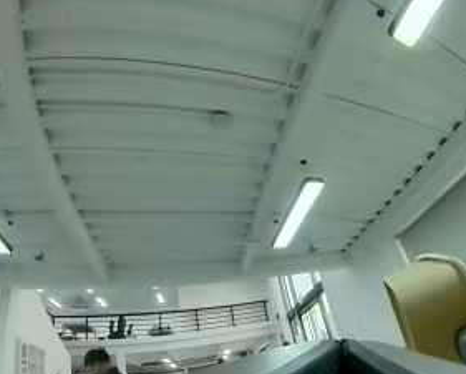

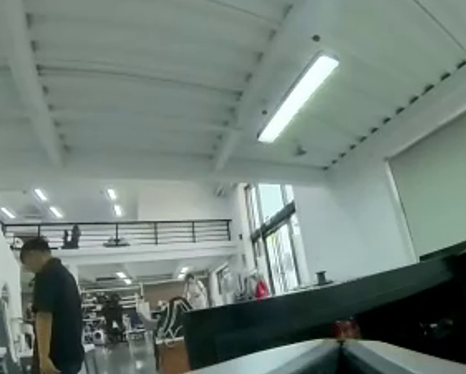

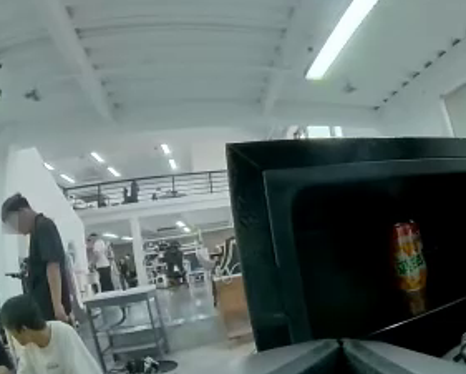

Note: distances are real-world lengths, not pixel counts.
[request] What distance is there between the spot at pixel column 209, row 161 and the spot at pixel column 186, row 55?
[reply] 228 centimeters.
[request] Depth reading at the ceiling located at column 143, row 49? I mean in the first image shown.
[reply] 202 centimeters.
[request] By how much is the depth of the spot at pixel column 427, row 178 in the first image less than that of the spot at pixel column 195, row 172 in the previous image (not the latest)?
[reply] 125 centimeters.
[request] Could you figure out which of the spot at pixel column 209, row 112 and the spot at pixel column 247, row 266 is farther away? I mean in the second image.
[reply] The spot at pixel column 247, row 266.
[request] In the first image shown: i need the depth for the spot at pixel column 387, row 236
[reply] 354 centimeters.
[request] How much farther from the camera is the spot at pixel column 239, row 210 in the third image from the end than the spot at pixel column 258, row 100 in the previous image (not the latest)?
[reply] 60 centimeters.
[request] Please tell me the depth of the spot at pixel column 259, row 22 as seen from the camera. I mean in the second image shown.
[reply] 219 centimeters.
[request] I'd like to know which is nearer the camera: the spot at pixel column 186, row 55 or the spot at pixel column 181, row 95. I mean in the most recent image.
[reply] The spot at pixel column 186, row 55.
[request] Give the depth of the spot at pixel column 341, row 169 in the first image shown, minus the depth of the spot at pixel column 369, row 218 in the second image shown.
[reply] -57 centimeters.
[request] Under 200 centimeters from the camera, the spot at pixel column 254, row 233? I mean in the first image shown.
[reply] No.
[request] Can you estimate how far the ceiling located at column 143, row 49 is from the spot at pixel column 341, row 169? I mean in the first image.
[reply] 238 centimeters.
